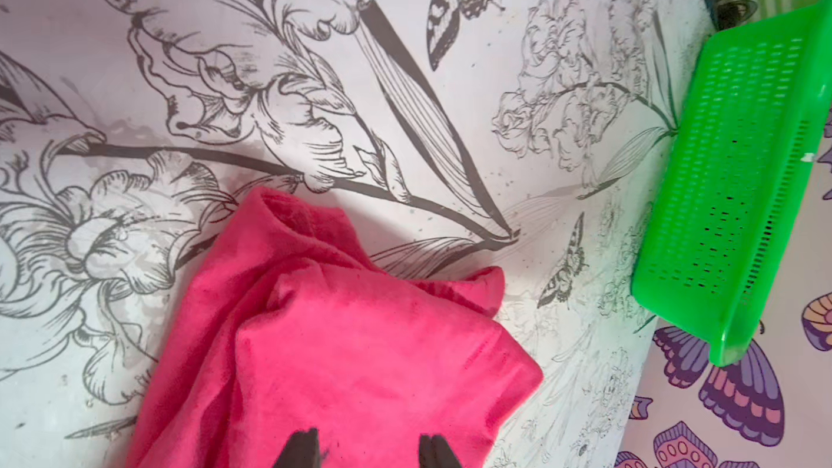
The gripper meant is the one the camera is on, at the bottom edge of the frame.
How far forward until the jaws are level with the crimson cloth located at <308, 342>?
5.3 centimetres.

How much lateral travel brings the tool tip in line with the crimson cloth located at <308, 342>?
Left: 2.4 centimetres.

